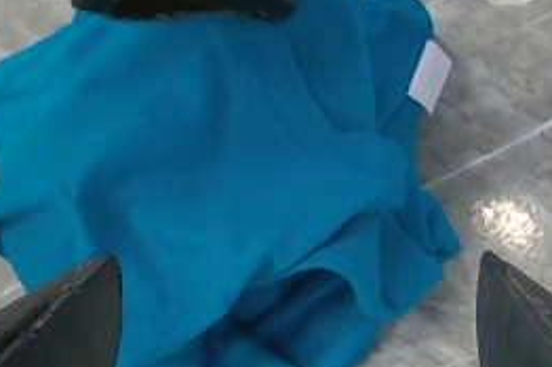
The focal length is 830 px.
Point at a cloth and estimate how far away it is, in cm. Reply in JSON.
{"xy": [226, 152], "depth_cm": 31.5}
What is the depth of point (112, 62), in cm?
32.4
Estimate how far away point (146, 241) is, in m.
0.310
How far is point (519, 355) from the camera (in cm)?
11.4
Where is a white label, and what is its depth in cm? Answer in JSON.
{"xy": [430, 72], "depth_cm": 35.0}
